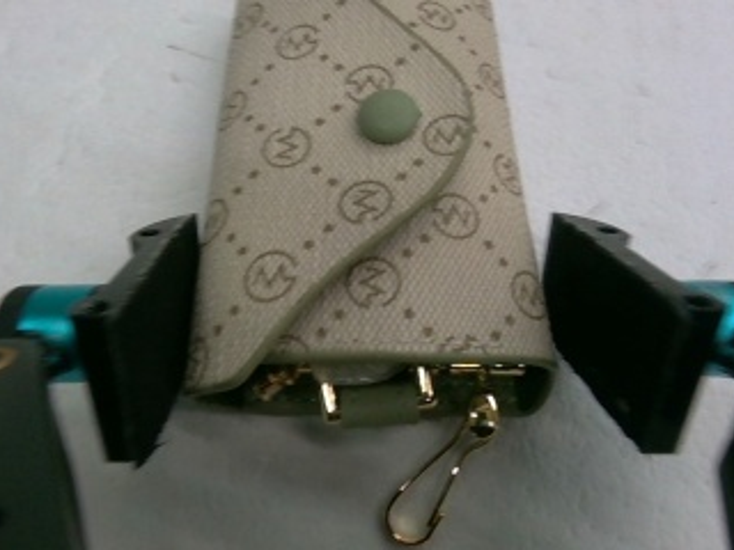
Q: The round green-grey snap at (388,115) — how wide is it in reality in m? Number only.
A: 0.010
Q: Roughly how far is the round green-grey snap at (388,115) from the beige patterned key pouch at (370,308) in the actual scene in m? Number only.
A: 0.031
